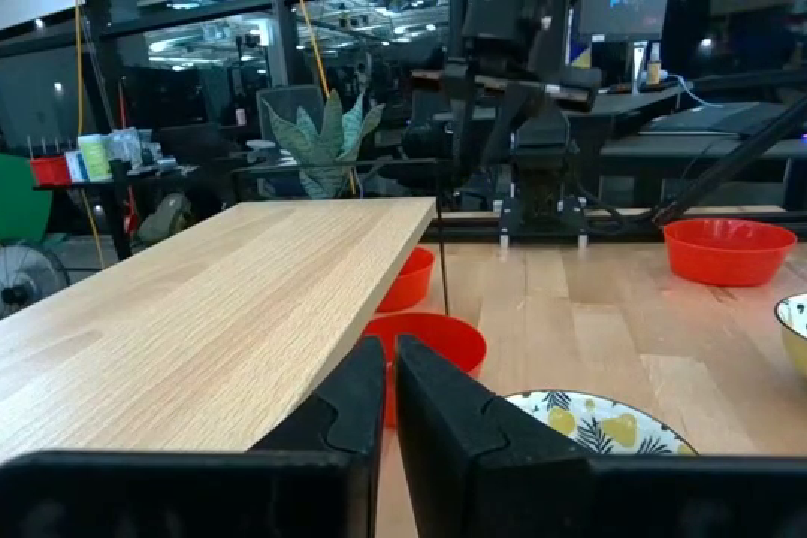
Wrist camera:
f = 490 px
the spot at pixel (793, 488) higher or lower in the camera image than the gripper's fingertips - Lower.
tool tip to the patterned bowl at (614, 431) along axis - 5.6 inches.
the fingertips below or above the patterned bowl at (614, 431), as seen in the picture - Above.
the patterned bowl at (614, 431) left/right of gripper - Right.
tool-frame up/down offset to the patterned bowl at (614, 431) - 5.1 inches down.
